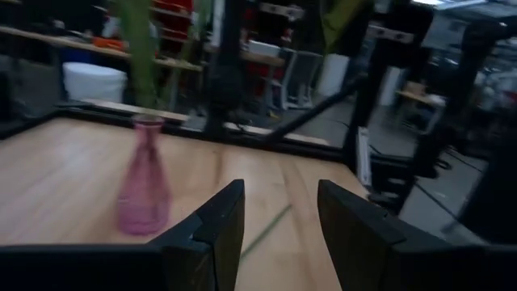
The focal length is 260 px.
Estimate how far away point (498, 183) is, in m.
1.982
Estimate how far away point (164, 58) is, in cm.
256.3
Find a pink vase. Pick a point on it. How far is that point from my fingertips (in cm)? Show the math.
Where the fingertips would meet: pixel (284, 193), depth ≈ 11.0 cm
Pink vase: pixel (144, 196), depth ≈ 32.2 cm
Forward = object depth − fingertip depth = 32.2 − 11.0 = 21.2 cm
Right of the fingertips ≈ -15.3 cm
Down from the fingertips ≈ 4.1 cm
Straight-line distance = √(forward² + right² + down²) = √(21.2² + (-15.3)² + 4.1²) = 26.5 cm
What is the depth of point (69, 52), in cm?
250.8
